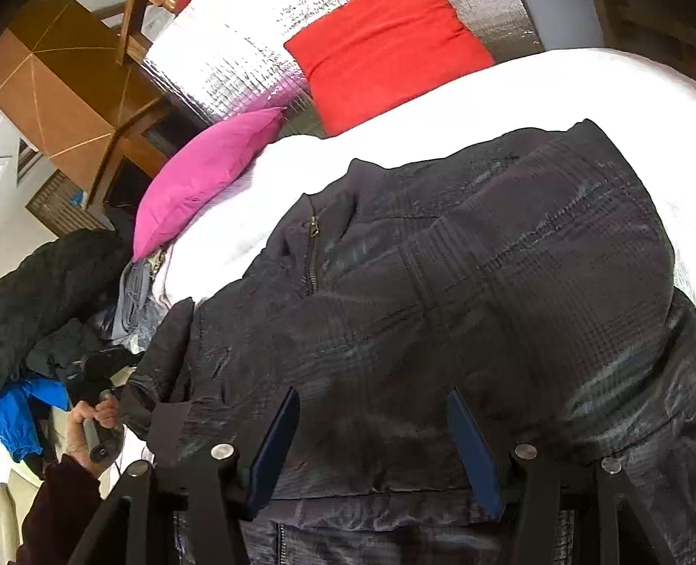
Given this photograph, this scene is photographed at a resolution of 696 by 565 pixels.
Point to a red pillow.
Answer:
(390, 42)

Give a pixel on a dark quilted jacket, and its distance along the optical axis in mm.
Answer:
[465,283], 154 mm

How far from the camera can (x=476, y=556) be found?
0.079 metres

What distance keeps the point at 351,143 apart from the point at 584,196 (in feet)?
1.337

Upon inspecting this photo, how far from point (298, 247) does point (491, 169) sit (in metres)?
0.203

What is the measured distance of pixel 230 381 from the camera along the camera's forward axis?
264 millimetres

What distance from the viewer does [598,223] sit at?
0.354 feet

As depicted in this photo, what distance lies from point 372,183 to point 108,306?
75.4 centimetres

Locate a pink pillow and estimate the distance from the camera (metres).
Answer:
(205, 177), 0.487 metres

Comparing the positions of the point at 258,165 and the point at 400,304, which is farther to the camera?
the point at 258,165

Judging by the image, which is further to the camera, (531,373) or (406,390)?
(406,390)

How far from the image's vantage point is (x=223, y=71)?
0.701 m

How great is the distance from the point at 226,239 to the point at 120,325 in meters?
0.376

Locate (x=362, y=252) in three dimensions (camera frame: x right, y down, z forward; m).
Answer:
(0.011, -0.023, 0.238)

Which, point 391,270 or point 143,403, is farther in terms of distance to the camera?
point 143,403

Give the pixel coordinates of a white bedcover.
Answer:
[616,87]

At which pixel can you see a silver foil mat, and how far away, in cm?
(245, 62), 68.6 cm

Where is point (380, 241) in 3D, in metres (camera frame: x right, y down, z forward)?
(0.024, -0.031, 0.230)

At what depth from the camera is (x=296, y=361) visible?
0.212 m

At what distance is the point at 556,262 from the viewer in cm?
12.0

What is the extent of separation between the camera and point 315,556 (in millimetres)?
118

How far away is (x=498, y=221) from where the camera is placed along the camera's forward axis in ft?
0.513
